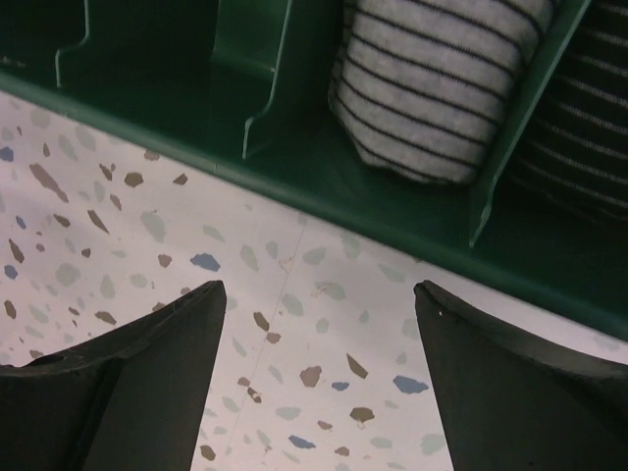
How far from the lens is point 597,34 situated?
8.3 centimetres

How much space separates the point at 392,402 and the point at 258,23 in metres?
0.207

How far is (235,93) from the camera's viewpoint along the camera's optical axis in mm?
136

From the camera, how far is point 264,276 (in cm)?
21.4

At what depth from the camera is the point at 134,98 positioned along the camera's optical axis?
0.371ft

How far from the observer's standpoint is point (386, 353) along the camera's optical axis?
21.0 centimetres

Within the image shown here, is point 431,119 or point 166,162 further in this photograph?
point 166,162

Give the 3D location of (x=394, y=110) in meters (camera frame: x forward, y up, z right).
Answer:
(0.097, 0.033, 0.018)

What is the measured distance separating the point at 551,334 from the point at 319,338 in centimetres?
11.7

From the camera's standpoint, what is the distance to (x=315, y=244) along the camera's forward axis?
0.195m

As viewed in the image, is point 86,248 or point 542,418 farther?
point 86,248

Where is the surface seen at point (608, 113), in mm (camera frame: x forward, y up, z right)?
(87, 29, 66)

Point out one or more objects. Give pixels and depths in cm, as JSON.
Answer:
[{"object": "green tray", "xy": [392, 211], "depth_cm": 9.3}, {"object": "underwear", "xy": [442, 88], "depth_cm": 9.2}, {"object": "darker striped roll", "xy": [579, 118], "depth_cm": 9.0}]

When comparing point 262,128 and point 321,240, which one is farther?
point 321,240

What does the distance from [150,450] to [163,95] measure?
99mm

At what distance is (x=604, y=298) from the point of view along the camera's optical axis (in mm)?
80

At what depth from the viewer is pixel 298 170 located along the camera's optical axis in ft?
0.325

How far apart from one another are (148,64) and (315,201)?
0.295 feet
